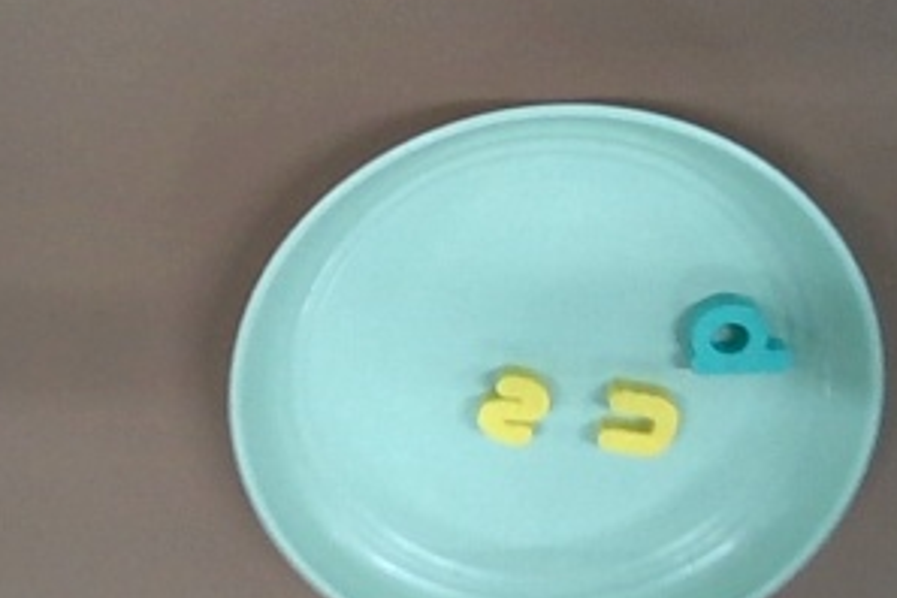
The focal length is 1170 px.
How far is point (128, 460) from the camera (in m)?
0.398
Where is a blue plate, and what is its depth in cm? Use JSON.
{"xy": [551, 246], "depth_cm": 35.5}
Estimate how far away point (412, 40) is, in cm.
33.1
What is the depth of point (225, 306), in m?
0.371
